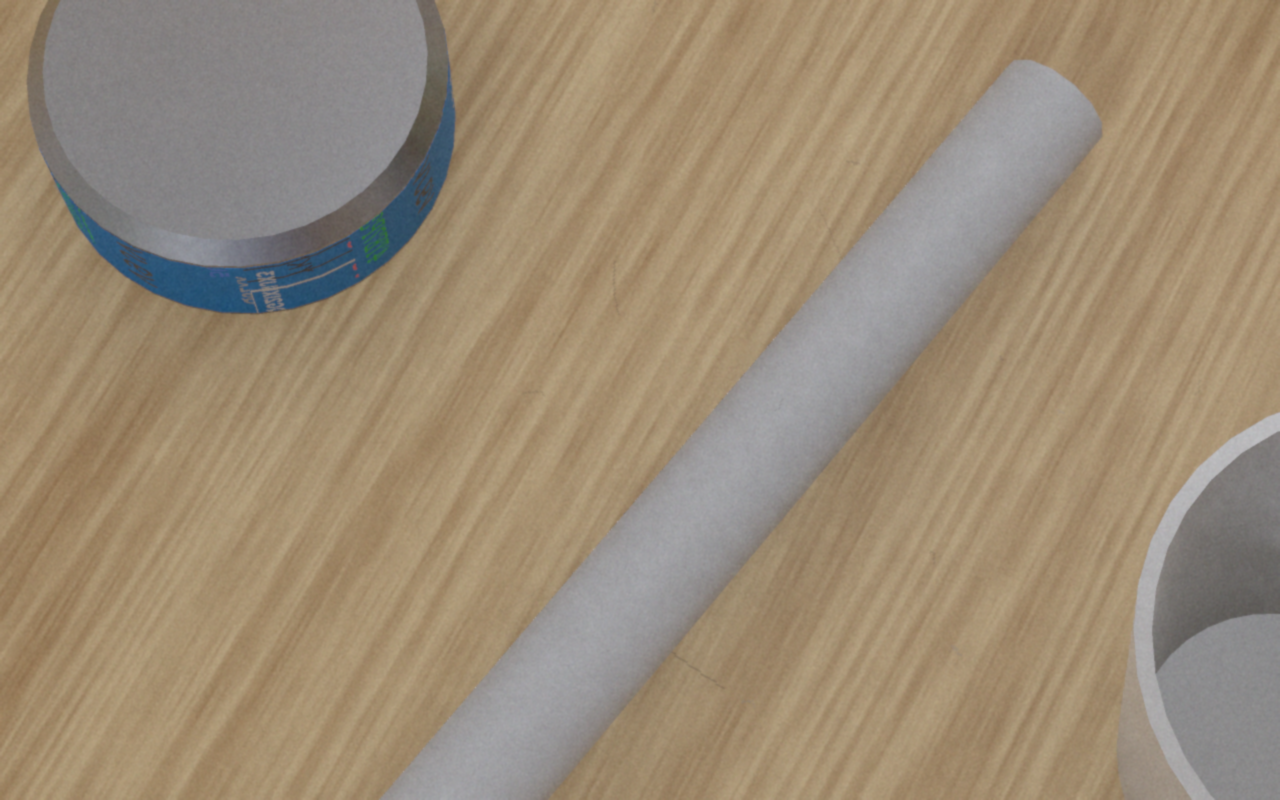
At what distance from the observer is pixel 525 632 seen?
52.9 cm

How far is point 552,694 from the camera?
1.703ft

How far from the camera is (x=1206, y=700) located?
54.2 cm

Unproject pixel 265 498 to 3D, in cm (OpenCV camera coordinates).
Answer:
(-7.6, 2.0, 55.7)

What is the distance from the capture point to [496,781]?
514 mm

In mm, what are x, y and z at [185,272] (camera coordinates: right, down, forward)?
(-90, -25, 546)

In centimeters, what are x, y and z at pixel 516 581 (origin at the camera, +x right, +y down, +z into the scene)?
(-2.5, 3.7, 55.2)

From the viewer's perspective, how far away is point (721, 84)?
1.930 feet

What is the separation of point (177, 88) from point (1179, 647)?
0.750 ft

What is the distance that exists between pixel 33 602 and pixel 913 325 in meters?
0.185

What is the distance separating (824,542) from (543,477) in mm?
59

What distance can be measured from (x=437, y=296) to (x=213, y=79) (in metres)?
0.065

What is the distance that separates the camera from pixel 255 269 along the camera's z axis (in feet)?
1.780

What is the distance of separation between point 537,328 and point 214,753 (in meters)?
0.109

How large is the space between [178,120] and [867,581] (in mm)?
166

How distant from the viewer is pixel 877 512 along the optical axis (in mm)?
558

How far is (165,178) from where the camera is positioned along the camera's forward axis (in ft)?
1.777

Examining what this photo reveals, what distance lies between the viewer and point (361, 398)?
22.22 inches

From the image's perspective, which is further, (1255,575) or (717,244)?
(717,244)
